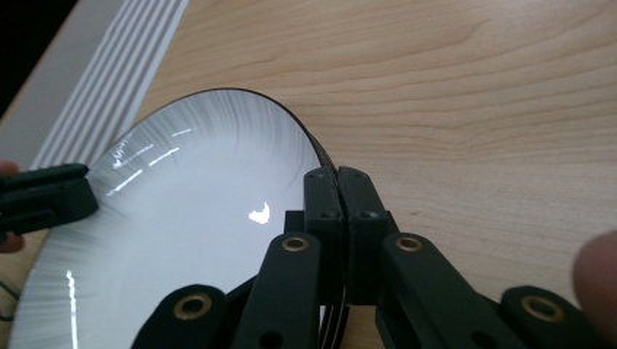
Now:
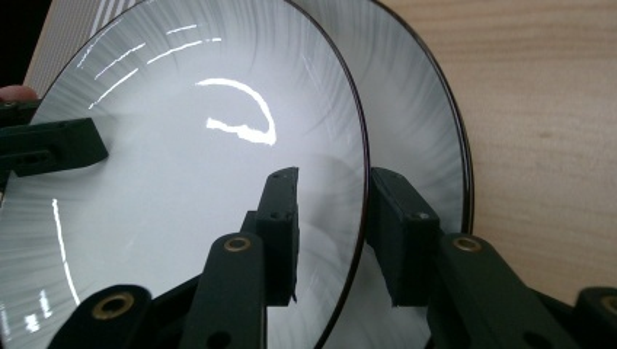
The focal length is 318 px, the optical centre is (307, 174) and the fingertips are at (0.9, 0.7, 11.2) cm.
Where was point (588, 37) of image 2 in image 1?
[437, 146]
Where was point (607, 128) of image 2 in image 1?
[450, 209]
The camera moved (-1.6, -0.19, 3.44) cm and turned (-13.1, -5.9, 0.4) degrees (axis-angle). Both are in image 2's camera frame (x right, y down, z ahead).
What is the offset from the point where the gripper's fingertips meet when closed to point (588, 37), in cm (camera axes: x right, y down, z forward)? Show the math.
Same point in image 1: (437, 146)
Lens distortion: small
With the camera's turn undone = (437, 146) rotated by (13.1, 5.9, -0.4) degrees = (484, 65)
Disparity in x = 484 - 588 = -104 px
Pixels from centre = 484 - 307 = 177 px
Depth = (focal length * move right - pixels from centre * move ahead) / disparity = (318 * (-1.6) - 177 * 3.44) / (-104) = (-508.8 - 608.88) / (-104) = -1117.68 / (-104) = 10.7 cm
Right of the camera = (x - centre x) * depth / focal length = (588 - 307) * 10.7 / 318 = 9.5 cm
Down from the camera = (y - centre y) * depth / focal length = (37 - 174) * 10.7 / 318 = -4.6 cm
Offset = (right, down, depth) - fingertips = (9.5, -4.6, 10.7) - (0.9, 0.7, 11.2) = (8.6, -5.3, -0.5) cm
Would the fingertips close on that exact spot? no
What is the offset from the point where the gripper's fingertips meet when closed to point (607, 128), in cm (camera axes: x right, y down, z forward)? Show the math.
Same point in image 1: (450, 209)
Lens distortion: small
With the camera's turn undone = (450, 209) rotated by (13.1, 5.9, -0.4) degrees = (492, 135)
Disparity in x = 492 - 607 = -115 px
Pixels from centre = 492 - 307 = 185 px
Depth = (focal length * move right - pixels from centre * move ahead) / disparity = (318 * (-1.6) - 185 * 3.44) / (-115) = (-508.8 - 636.4) / (-115) = -1145.2 / (-115) = 10.0 cm
Right of the camera = (x - centre x) * depth / focal length = (607 - 307) * 10.0 / 318 = 9.4 cm
Down from the camera = (y - centre y) * depth / focal length = (128 - 174) * 10.0 / 318 = -1.4 cm
Offset = (right, down, depth) - fingertips = (9.4, -1.4, 10.0) - (0.9, 0.7, 11.2) = (8.5, -2.1, -1.2) cm
Would the fingertips close on that exact spot? no
